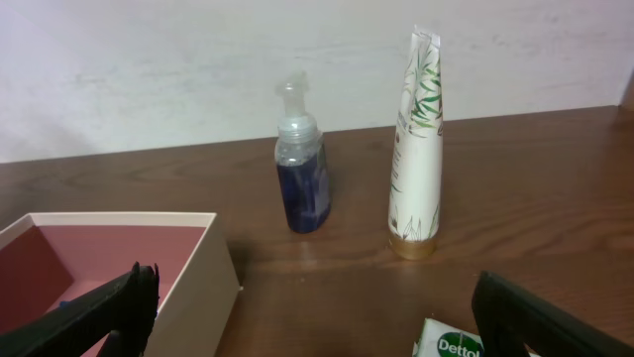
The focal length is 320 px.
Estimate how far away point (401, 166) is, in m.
0.278
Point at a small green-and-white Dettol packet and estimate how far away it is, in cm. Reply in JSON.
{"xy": [446, 341], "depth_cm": 21.6}
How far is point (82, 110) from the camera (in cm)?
57.3
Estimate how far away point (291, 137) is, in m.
0.324
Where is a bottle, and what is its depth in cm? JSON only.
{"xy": [300, 154], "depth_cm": 32.6}
